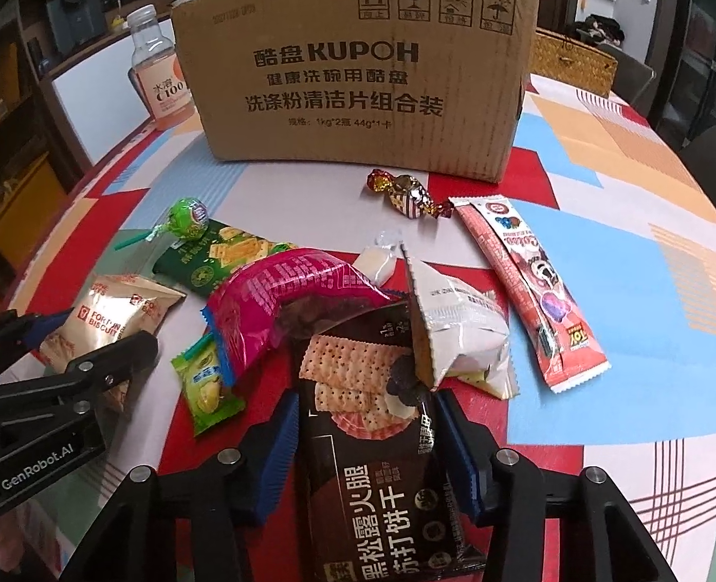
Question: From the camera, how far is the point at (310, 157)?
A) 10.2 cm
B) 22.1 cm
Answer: B)

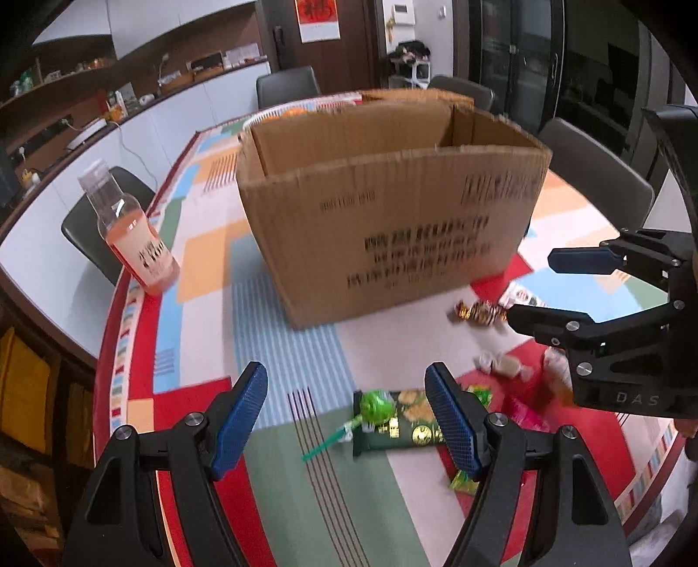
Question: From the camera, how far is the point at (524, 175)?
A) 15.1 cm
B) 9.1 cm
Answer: A)

